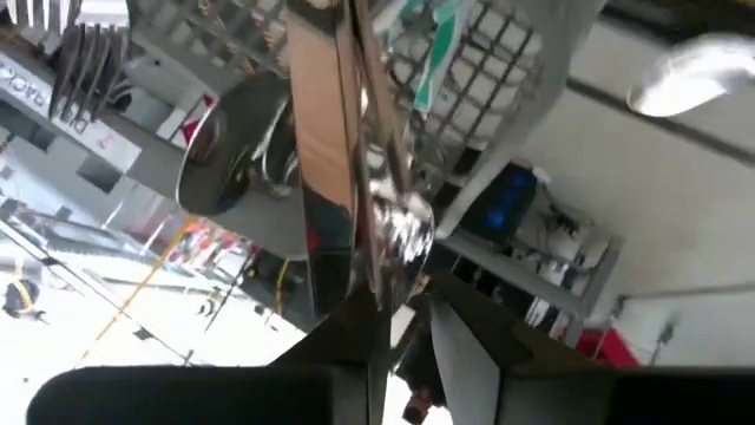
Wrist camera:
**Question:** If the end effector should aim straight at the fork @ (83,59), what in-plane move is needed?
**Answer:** Jog 134 millimetres to the left and 63 millimetres up.

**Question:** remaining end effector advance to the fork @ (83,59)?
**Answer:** The fork @ (83,59) is 73 millimetres ahead.

